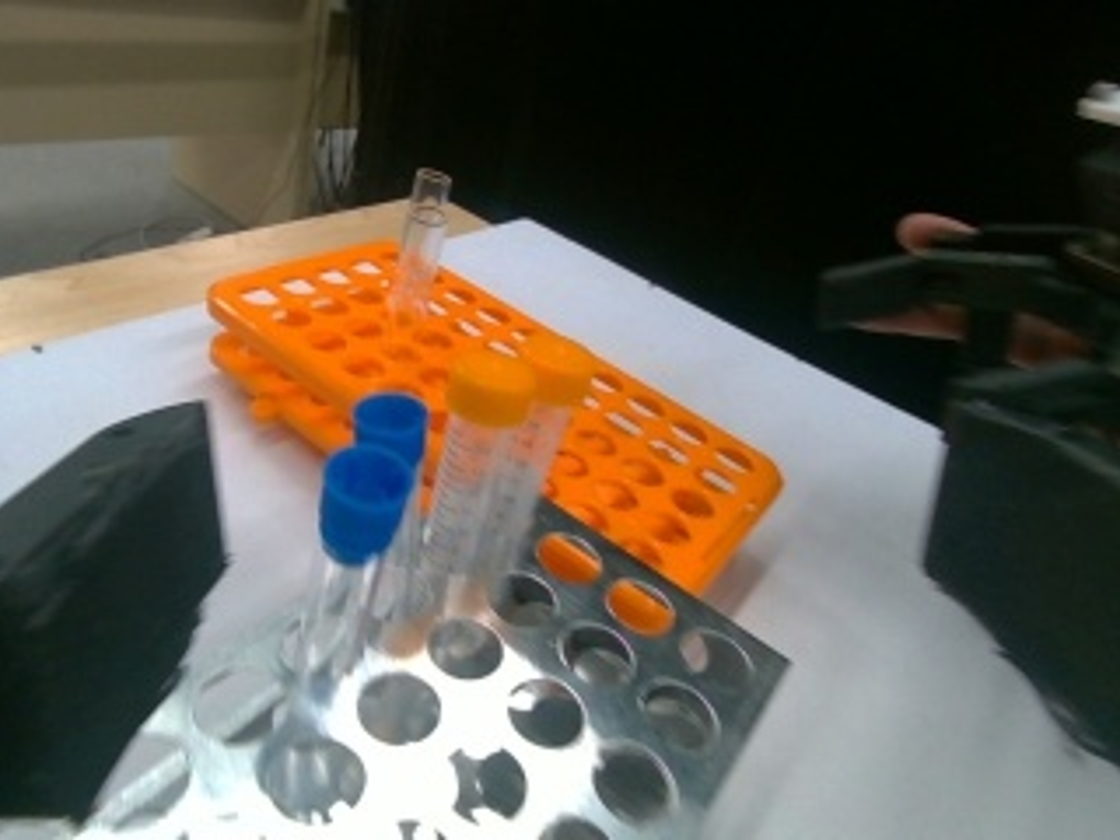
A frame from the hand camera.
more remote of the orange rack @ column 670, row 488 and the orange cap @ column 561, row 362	The orange rack
